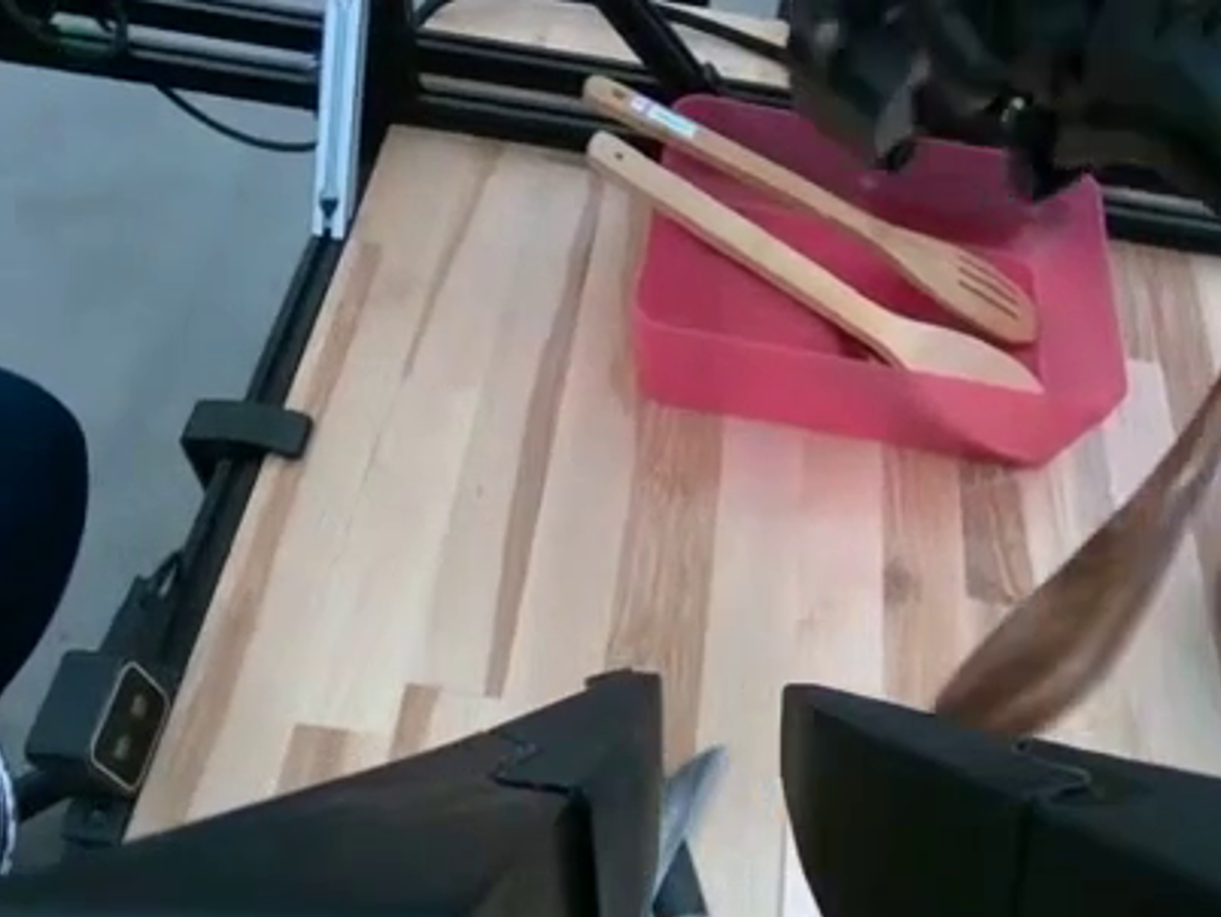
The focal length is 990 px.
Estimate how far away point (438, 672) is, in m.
0.46
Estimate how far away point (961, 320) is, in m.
0.59
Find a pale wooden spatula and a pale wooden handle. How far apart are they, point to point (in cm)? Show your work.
Pale wooden spatula: pixel (943, 271), depth ≈ 57.9 cm
Pale wooden handle: pixel (621, 104), depth ≈ 54.6 cm
Difference in the image plane ≈ 20.6 cm
Depth difference = 57.9 - 54.6 = 3.3 cm
Straight-line distance = √(difference in the image plane² + depth difference²) = √(20.6² + 3.3²) = 20.9 cm
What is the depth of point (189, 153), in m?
1.86
